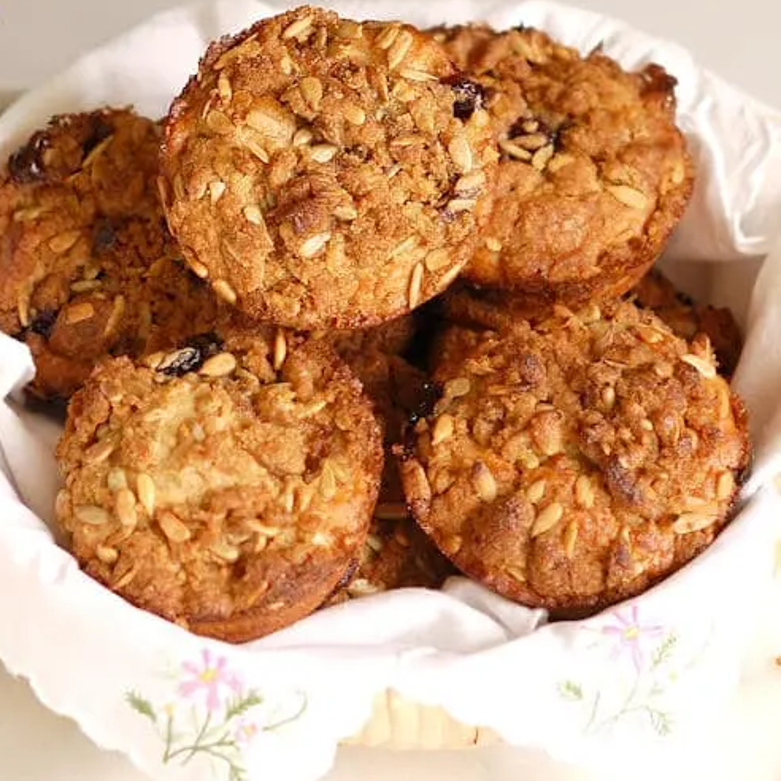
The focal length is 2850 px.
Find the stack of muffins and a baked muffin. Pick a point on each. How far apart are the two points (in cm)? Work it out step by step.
Stack of muffins: at (369, 324), depth ~ 69.0 cm
Baked muffin: at (578, 456), depth ~ 68.5 cm
Offset across the image ~ 5.9 cm
Depth offset = 69.0 - 68.5 = 0.5 cm
Total distance = sqrt(offset across the image**2 + depth offset**2) = sqrt(5.9**2 + 0.5**2) = 5.9 cm
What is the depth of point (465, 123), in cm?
69.9
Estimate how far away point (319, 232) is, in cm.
68.0
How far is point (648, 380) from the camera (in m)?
0.69
